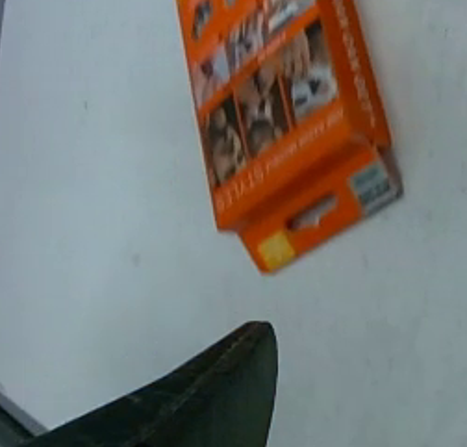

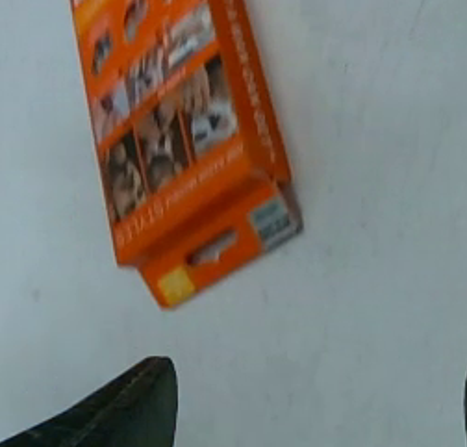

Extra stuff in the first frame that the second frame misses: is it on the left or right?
Left.
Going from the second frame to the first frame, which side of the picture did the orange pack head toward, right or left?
Right.
